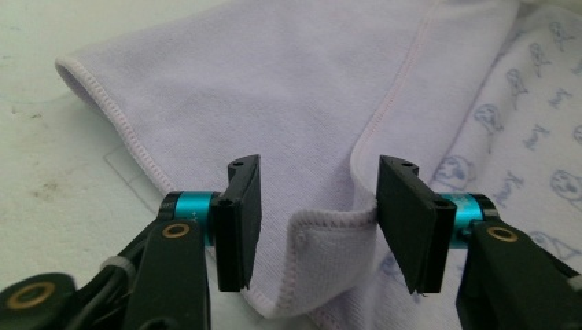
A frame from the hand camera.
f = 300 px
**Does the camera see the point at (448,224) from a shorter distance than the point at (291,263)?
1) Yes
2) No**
1

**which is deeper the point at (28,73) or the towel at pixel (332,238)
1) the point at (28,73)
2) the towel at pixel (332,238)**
1

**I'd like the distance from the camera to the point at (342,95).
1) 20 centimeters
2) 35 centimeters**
1

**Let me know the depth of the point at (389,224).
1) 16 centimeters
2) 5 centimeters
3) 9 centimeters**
3

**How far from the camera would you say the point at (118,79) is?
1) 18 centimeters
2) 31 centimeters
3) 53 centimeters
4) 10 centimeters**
1

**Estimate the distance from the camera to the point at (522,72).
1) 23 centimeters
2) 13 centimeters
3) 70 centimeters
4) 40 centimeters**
1

